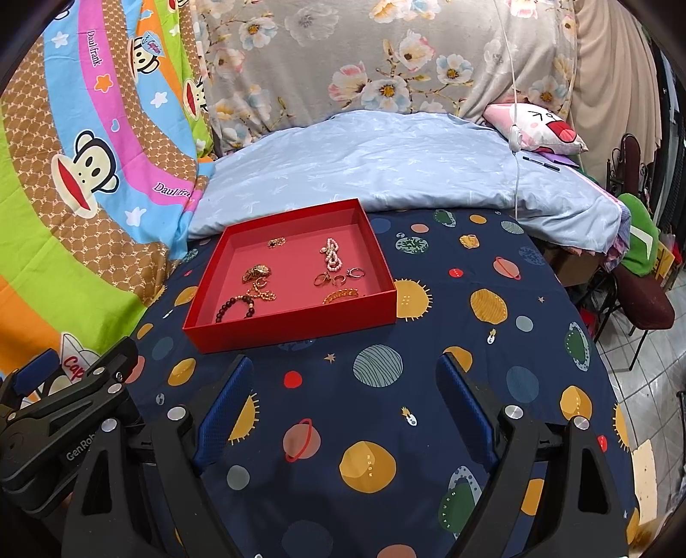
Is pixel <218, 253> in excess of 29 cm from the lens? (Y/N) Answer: Y
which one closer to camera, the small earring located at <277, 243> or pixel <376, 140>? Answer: The small earring located at <277, 243>
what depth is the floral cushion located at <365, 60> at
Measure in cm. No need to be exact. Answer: Around 80 cm
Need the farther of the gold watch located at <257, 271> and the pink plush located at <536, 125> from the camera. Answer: The pink plush
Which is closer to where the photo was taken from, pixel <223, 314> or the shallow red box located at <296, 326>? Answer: The shallow red box located at <296, 326>
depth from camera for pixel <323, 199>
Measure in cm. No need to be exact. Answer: Around 48 cm
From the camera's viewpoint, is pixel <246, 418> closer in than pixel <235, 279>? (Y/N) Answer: Y
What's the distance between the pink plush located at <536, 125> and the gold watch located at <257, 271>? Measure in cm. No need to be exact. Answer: Around 106 cm
